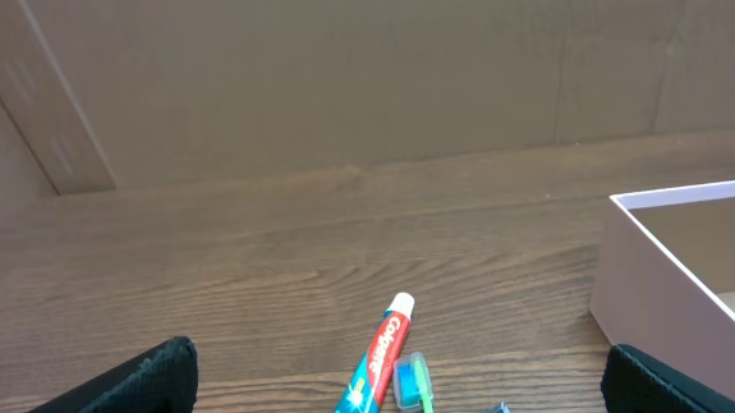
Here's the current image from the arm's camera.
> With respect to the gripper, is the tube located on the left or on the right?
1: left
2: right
1
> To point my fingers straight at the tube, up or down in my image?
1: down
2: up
1
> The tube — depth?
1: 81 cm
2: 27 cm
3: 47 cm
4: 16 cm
2
